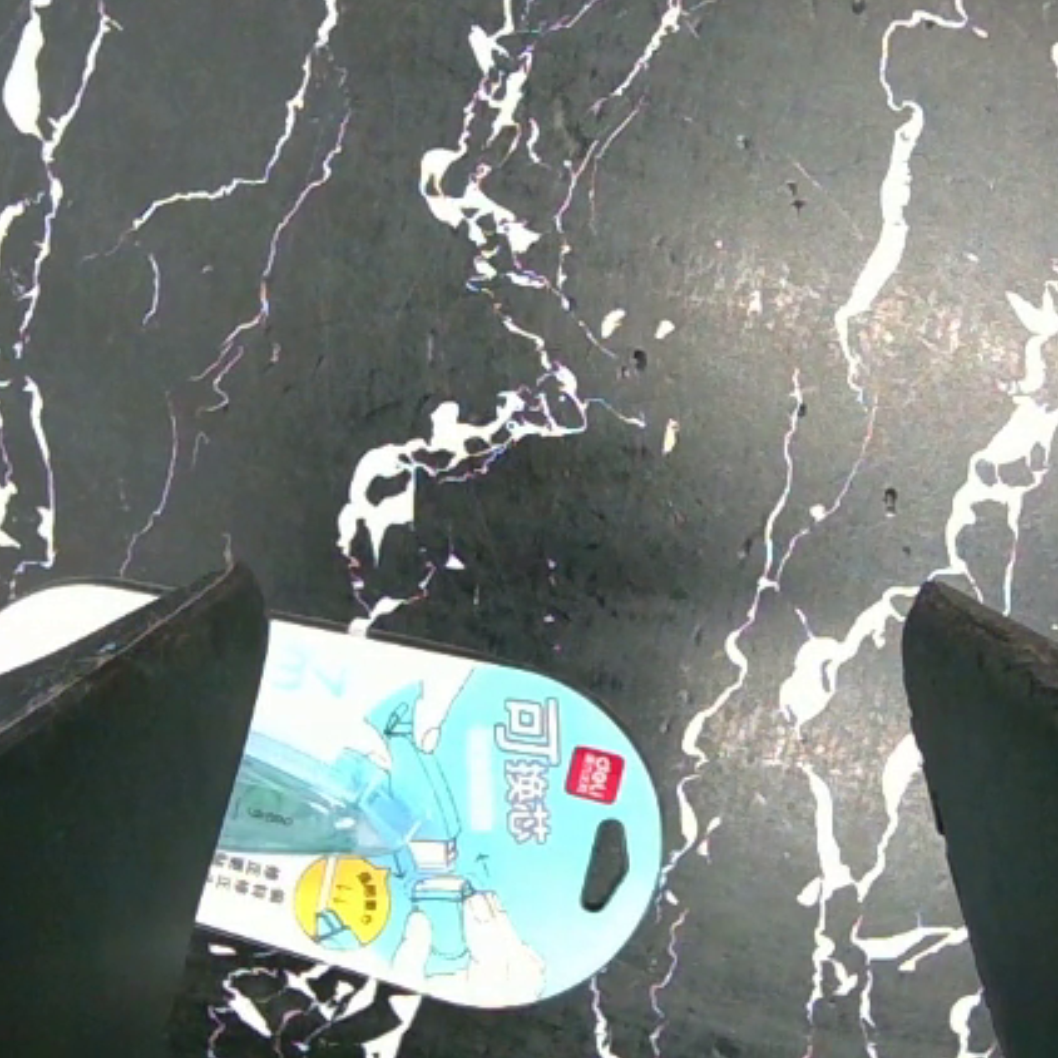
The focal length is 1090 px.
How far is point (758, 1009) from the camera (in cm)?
25.0
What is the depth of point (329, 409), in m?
0.247
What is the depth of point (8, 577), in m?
0.253
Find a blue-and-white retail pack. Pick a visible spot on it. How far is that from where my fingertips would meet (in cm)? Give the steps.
Where the fingertips would meet: pixel (574, 599), depth: about 14.9 cm
Blue-and-white retail pack: pixel (477, 836), depth: about 24.8 cm
Ahead = object depth - fingertip depth = 24.8 - 14.9 = 9.9 cm
Right of the fingertips: about -2.4 cm
Down from the fingertips: about 6.6 cm
Total distance = sqrt(ahead^2 + right^2 + down^2) = sqrt(9.9^2 + (-2.4)^2 + 6.6^2) = 12.1 cm
